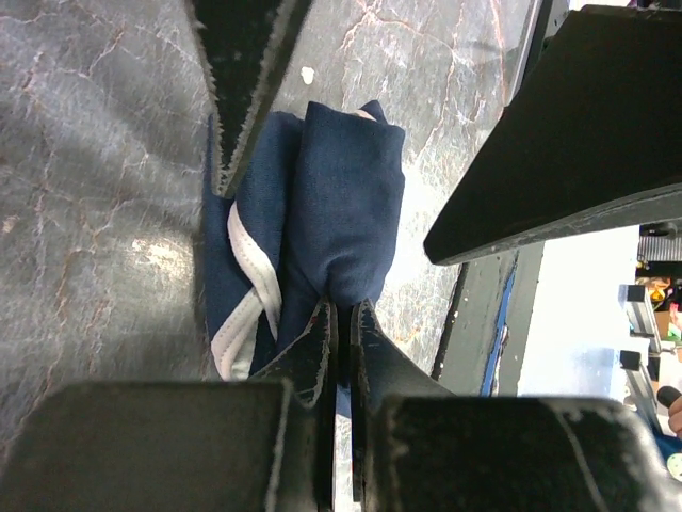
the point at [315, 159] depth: 126 millimeters
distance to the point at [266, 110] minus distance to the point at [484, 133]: -217 millimeters
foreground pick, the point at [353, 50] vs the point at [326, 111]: the point at [326, 111]
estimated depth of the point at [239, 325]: 131 millimeters
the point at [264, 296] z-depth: 134 millimeters
